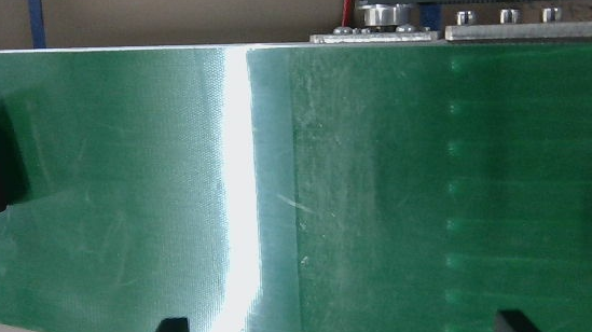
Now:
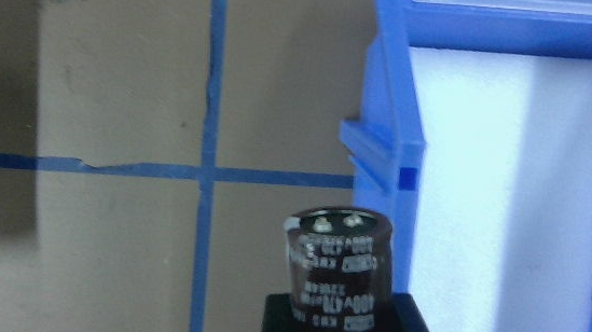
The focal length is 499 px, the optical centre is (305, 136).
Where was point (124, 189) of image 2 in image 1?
out of view
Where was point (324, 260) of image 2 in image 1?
moved
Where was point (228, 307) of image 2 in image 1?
out of view
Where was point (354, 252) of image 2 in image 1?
moved
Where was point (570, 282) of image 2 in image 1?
out of view
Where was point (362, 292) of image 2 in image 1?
moved
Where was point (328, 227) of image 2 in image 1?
moved
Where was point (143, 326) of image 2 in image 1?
out of view
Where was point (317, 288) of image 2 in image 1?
moved
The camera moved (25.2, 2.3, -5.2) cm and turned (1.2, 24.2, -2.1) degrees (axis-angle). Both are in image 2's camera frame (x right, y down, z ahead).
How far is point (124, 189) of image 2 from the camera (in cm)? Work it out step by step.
Same point in image 1: out of view, so can't triangulate
Depth by eye: about 33.7 cm
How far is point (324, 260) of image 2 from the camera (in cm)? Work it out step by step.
Same point in image 1: it moved, so can't triangulate
Depth by eye: about 13.1 cm
